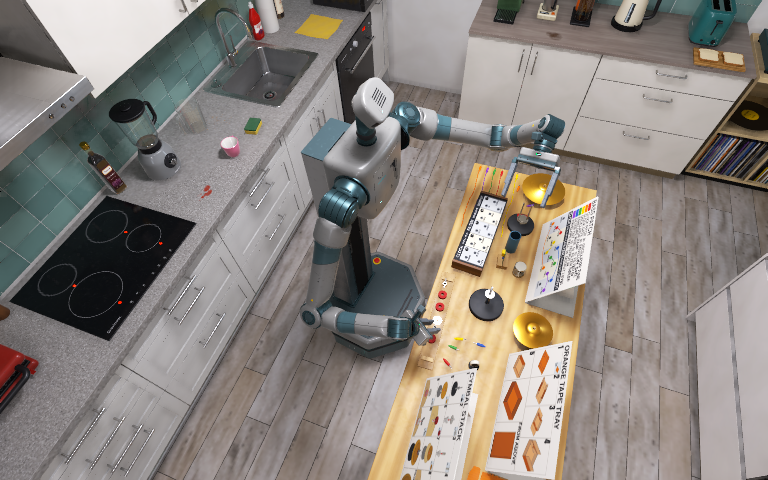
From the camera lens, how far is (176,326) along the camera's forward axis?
6.493ft

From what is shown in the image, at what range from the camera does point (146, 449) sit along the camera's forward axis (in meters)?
2.01

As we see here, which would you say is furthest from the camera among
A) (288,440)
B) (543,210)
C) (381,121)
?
(288,440)

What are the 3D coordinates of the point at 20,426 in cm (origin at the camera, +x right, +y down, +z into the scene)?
(-124.9, 64.1, 148.9)

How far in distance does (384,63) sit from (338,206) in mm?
2755

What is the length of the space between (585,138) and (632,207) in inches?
23.10

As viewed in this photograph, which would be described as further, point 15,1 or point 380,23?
point 380,23

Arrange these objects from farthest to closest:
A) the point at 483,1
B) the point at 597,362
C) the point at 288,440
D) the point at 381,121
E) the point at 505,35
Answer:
the point at 483,1 → the point at 505,35 → the point at 597,362 → the point at 288,440 → the point at 381,121

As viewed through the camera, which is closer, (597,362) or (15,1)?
(15,1)

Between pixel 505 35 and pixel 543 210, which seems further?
pixel 505 35

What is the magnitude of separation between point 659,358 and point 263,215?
2380 mm

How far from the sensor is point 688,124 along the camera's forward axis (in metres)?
2.76

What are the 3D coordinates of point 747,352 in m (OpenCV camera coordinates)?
(1.632, 0.505, 1.946)

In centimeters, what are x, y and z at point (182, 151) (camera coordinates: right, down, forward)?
(-103.5, -45.5, 222.7)

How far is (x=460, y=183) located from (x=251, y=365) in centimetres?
190.6

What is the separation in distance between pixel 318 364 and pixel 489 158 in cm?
200.3

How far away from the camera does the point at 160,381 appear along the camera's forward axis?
77.25 inches

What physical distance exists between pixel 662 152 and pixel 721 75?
61.2 cm

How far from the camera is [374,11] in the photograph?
3209 millimetres

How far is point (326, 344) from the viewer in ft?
8.42

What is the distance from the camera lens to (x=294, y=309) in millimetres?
2702

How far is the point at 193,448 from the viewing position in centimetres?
227.2

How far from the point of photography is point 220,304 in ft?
7.43
